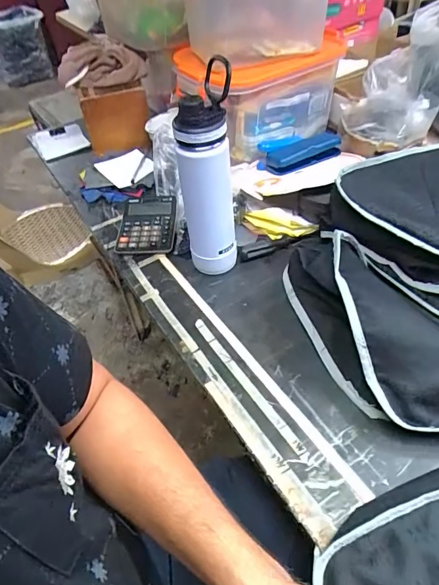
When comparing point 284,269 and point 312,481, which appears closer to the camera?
point 312,481

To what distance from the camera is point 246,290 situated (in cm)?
64.5

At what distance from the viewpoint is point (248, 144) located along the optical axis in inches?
34.12

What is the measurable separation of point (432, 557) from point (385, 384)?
172 mm

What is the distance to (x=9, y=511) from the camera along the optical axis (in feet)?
0.726

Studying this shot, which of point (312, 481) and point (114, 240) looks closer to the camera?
point (312, 481)

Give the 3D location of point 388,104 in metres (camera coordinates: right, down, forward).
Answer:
(0.330, -0.367, 0.797)

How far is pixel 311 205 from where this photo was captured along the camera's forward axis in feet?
2.360

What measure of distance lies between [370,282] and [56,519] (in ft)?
1.344

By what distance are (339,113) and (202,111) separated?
1.772 ft

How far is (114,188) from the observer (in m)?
0.856

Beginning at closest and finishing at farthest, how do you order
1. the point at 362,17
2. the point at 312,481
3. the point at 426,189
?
the point at 312,481, the point at 426,189, the point at 362,17

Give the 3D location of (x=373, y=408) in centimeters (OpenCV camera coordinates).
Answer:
(18.2, 13.7, 48.2)

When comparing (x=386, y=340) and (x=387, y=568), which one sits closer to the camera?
(x=387, y=568)

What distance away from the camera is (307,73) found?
807 mm

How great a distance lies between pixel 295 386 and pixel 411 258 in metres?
0.224

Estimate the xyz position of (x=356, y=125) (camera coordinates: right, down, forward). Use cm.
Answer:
(27.8, -33.9, 82.8)

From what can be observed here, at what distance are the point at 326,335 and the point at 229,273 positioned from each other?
0.195m

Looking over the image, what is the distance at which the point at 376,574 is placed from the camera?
0.327 meters

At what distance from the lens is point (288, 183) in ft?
2.601

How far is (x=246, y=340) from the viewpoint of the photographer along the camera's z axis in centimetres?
58.4

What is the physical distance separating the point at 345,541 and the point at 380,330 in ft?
0.723

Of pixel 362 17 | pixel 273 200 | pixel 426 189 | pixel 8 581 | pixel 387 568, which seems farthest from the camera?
pixel 362 17
